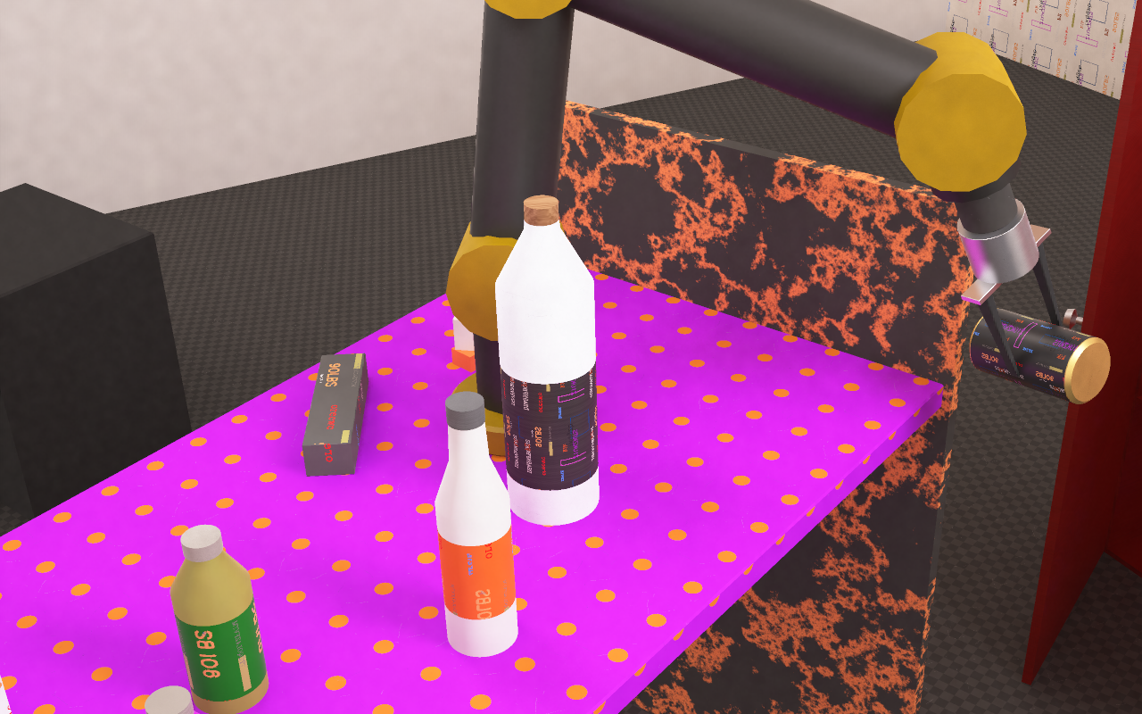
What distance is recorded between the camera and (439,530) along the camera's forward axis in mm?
1136

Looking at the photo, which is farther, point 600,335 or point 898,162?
point 898,162

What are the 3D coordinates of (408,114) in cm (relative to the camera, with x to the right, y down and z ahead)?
(-46.7, -69.5, 406.9)

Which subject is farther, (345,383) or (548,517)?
(345,383)

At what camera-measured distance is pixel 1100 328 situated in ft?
6.126

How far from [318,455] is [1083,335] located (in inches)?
29.45

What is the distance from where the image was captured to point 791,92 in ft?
4.016

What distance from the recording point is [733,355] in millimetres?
1604

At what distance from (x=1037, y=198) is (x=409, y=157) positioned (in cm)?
172.1

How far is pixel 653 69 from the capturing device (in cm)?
439.9

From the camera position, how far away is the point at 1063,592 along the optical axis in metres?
2.154

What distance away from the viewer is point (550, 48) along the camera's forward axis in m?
1.256

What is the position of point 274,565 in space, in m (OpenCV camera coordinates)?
(-0.271, 0.190, 1.295)

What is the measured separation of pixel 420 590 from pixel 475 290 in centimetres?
29.1

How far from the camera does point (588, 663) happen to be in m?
1.169

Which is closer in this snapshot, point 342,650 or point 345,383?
point 342,650

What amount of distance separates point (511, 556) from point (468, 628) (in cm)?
7.1
